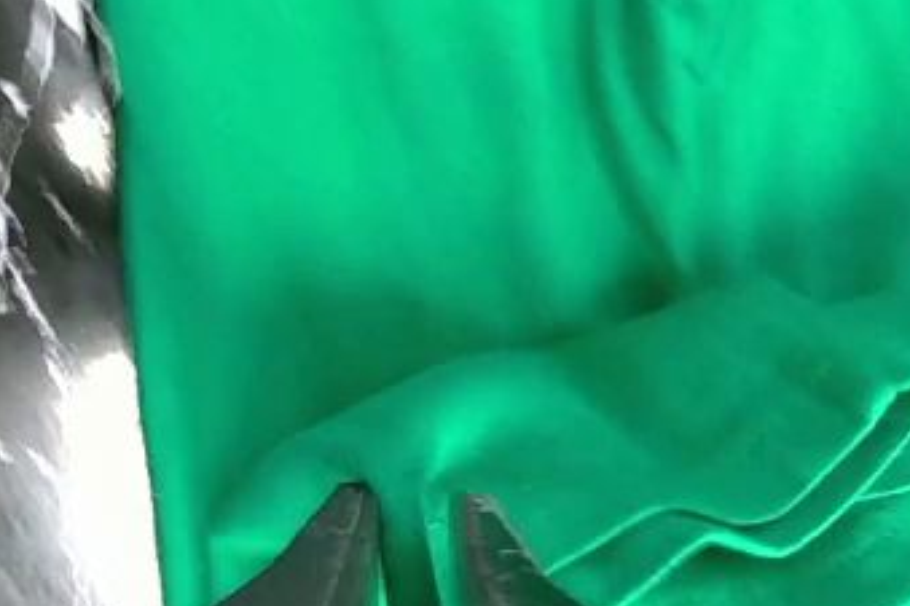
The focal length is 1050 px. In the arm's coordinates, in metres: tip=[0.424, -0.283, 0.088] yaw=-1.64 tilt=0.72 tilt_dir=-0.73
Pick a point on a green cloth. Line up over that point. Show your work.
Green cloth: at (559, 49)
Where the gripper would land: (260, 377)
Gap right in the image ~ 0.067 m
Gap up in the image ~ 0.062 m
Image right, in the arm's axes = (cos(yaw), sin(yaw)) = (cos(-1.64), sin(-1.64)) = (-0.069, -0.998)
Image up, in the arm's axes = (-sin(yaw), cos(yaw)) = (0.998, -0.069)
Move = gap right * image right + gap up * image up = 0.067 * (-0.069, -0.998) + 0.062 * (0.998, -0.069) = (0.057, -0.071) m
Target = tip + move = (0.424, -0.283) + (0.057, -0.071) = (0.481, -0.354) m
Length of the move = sqrt(0.057**2 + (-0.071)**2) = 0.091 m
Lined up already (within 0.02 m)? 0.091 >= 0.02, so no
